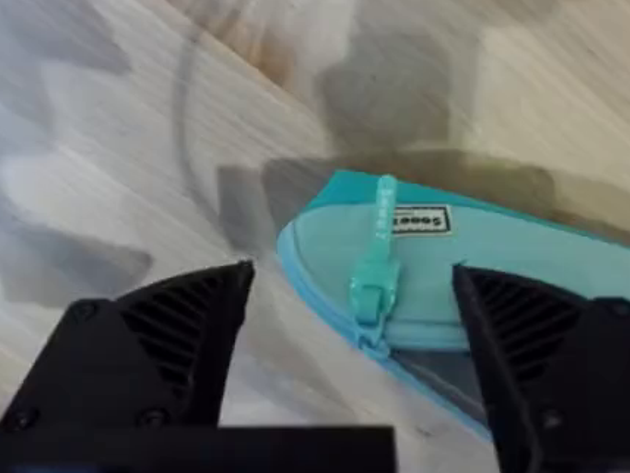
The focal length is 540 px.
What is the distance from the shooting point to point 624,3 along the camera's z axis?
0.753 ft

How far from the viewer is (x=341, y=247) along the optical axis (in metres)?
0.21

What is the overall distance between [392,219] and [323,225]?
0.094ft

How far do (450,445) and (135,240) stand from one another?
0.23m

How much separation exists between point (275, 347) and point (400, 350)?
142 millimetres

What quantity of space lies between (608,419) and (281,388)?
25.7cm

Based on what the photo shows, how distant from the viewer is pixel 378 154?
0.27 metres

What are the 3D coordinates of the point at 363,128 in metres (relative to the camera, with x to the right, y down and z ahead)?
(0.024, -0.053, 0.262)

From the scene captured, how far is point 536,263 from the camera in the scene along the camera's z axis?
0.21 m

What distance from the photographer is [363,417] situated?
13.25 inches

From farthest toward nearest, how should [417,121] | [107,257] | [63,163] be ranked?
[107,257] → [63,163] → [417,121]

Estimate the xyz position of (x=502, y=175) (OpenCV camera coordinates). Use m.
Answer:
(0.095, -0.031, 0.265)

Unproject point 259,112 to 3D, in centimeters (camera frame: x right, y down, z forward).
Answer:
(-2.7, -6.1, 26.3)

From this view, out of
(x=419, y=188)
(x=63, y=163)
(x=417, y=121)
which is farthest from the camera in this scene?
(x=63, y=163)

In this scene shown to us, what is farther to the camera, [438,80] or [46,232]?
[46,232]

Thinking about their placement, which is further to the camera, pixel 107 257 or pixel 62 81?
pixel 107 257

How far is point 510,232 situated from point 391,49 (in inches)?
3.98

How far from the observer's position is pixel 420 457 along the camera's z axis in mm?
346

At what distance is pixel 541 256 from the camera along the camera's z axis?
209mm

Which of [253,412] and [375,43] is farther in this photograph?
[253,412]

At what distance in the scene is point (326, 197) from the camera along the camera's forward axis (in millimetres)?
226

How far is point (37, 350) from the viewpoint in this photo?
0.33 metres

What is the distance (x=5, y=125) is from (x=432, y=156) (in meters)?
0.21
